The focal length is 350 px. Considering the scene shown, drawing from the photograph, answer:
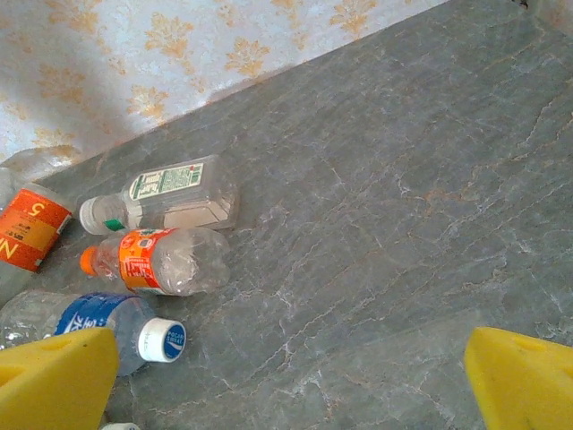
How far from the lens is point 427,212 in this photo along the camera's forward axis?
0.296 m

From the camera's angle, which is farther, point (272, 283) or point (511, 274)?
point (272, 283)

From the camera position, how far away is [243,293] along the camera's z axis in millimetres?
306

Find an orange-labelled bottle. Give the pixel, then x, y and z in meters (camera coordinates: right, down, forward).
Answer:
(29, 234), at (-0.278, 0.024, 0.369)

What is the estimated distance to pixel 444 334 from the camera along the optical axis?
0.243 meters

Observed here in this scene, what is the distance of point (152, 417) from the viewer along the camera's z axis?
271 millimetres

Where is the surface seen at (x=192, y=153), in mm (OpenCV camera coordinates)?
(-120, -72, 429)

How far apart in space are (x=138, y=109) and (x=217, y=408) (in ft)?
1.237

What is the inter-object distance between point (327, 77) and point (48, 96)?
13.43 inches

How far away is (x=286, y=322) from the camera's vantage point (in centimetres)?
28.1

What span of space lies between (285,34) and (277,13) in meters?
0.026

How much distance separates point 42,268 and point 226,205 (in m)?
0.242

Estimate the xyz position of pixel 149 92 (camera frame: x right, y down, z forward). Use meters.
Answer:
(-0.182, -0.154, 0.448)

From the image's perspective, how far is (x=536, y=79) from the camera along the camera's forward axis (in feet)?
1.106

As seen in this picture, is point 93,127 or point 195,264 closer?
point 195,264

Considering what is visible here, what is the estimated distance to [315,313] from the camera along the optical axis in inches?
10.92

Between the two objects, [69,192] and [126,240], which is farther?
[69,192]

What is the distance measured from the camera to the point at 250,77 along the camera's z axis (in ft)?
1.519
